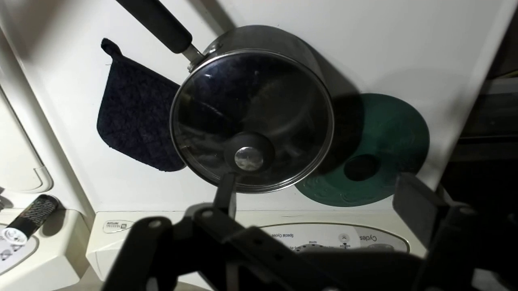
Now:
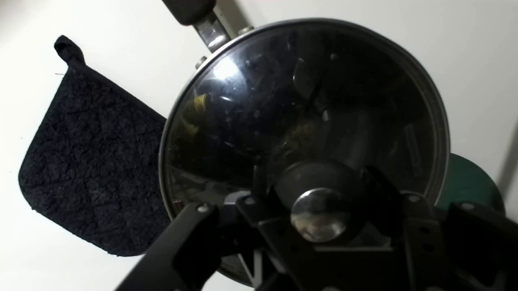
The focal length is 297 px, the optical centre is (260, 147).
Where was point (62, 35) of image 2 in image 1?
[104, 38]
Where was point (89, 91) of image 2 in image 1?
[128, 74]
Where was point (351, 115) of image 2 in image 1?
[279, 98]
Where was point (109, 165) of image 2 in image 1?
[150, 118]
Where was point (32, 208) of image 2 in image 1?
[109, 146]
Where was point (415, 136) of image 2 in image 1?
[316, 107]
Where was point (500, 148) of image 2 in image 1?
[422, 87]
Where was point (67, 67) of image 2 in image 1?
[111, 59]
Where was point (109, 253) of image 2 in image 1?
[160, 170]
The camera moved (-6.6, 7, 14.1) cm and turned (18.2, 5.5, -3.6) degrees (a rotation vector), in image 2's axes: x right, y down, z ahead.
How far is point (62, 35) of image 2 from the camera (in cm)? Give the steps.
Same point in image 1: (104, 38)
Lens distortion: small
Without the rotation = (104, 38) rotated by (-18.2, -5.5, 3.6) degrees = (82, 124)
Parallax in y = 124 − 35 = 89 px
Pixels from centre = 124 − 147 = -23 px
Depth = (focal length × move down − pixels from centre × move ahead) ÷ parallax = (297 × 7 − (-23) × 14.1) ÷ 89 = (2079 − (-324.3)) ÷ 89 = 2403.3 ÷ 89 = 27.0 cm
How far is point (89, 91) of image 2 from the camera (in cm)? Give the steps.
Same point in image 1: (128, 74)
Lens distortion: small
Without the rotation = (128, 74) rotated by (-18.2, -5.5, 3.6) degrees = (99, 160)
Parallax in y = 160 − 91 = 69 px
Pixels from centre = 160 − 147 = 13 px
Depth = (focal length × move down − pixels from centre × move ahead) ÷ parallax = (297 × 7 − 13 × 14.1) ÷ 69 = (2079 − 183.3) ÷ 69 = 1895.7 ÷ 69 = 27.5 cm
